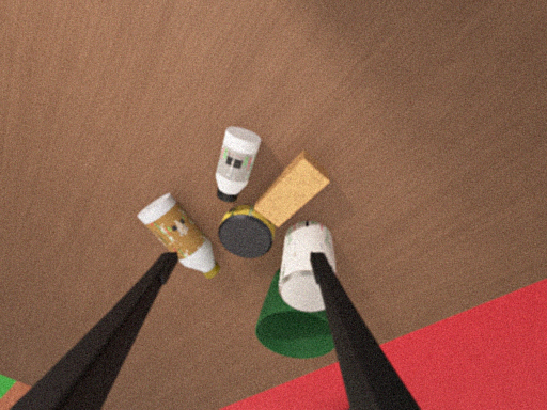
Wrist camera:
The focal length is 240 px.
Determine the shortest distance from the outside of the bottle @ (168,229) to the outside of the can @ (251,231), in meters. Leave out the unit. 0.027
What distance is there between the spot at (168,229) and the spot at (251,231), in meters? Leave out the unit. 0.120
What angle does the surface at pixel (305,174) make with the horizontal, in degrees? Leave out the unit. 0
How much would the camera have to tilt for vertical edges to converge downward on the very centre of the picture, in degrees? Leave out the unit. 32
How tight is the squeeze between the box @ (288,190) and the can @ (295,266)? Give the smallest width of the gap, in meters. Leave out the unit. 0.025
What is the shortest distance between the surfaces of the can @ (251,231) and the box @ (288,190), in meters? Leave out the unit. 0.010
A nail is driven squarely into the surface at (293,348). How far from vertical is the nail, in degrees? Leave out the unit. 84
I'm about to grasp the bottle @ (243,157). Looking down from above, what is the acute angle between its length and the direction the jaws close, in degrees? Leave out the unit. 72
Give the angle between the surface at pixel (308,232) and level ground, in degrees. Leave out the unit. 90
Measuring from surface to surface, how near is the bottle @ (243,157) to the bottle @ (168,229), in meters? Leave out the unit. 0.070
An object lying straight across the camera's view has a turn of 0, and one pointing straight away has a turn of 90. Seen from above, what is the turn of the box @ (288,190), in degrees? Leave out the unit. 50
